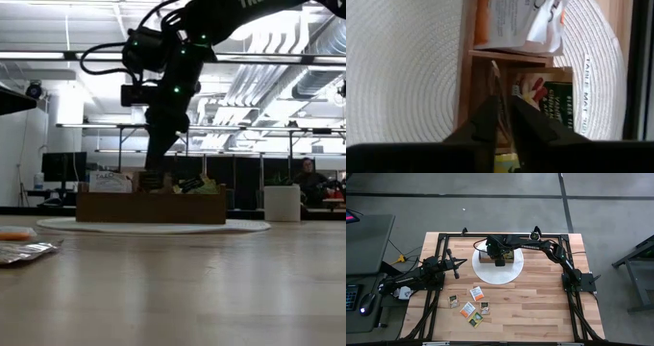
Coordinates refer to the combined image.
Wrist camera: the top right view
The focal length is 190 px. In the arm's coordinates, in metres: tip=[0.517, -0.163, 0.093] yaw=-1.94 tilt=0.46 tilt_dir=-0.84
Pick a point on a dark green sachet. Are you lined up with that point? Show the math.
Dark green sachet: pixel (553, 102)
Where the gripper would land: (479, 92)
Gap right in the image ~ 0.046 m
Gap up in the image ~ -0.003 m
Image right, in the arm's axes = (cos(yaw), sin(yaw)) = (cos(-1.94), sin(-1.94)) = (-0.361, -0.933)
Image up, in the arm's axes = (-sin(yaw), cos(yaw)) = (0.933, -0.361)
Move = gap right * image right + gap up * image up = 0.046 * (-0.361, -0.933) + (-0.003) * (0.933, -0.361) = (-0.019, -0.042) m
Target = tip + move = (0.517, -0.163) + (-0.019, -0.042) = (0.498, -0.205) m
Length of the move = sqrt((-0.019)**2 + (-0.042)**2) = 0.046 m
Lined up (within 0.02 m)? 0.046 >= 0.02, so no
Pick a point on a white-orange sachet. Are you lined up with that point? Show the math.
White-orange sachet: pixel (527, 5)
Where the gripper would land: (479, 92)
Gap right in the image ~ 0.019 m
Gap up in the image ~ 0.062 m
Image right, in the arm's axes = (cos(yaw), sin(yaw)) = (cos(-1.94), sin(-1.94)) = (-0.361, -0.933)
Image up, in the arm's axes = (-sin(yaw), cos(yaw)) = (0.933, -0.361)
Move = gap right * image right + gap up * image up = 0.019 * (-0.361, -0.933) + 0.062 * (0.933, -0.361) = (0.051, -0.040) m
Target = tip + move = (0.517, -0.163) + (0.051, -0.040) = (0.568, -0.203) m
Length of the move = sqrt(0.051**2 + (-0.040)**2) = 0.065 m
Lined up (within 0.02 m)? 0.065 >= 0.02, so no
